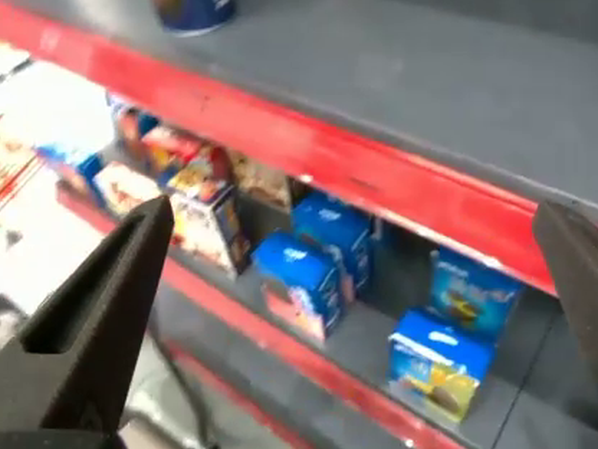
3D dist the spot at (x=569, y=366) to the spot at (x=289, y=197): 43.8 cm.
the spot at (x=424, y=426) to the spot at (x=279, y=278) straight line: 23.6 cm.
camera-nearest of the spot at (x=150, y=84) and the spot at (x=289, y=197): The spot at (x=150, y=84).
